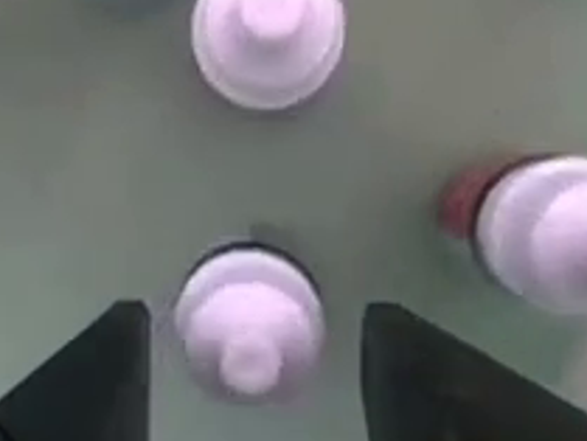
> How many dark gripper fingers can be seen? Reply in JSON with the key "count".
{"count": 2}
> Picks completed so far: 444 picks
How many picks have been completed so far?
So far, 444 picks have been completed.
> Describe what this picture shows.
A blurry view from above shows white-topped, bottle-like objects standing on a grey-green surface, with two dark gripper fingers at the bottom edge.
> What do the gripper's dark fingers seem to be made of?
Black plastic or rubber
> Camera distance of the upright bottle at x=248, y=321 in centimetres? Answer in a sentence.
I'd say 10.5 centimetres.
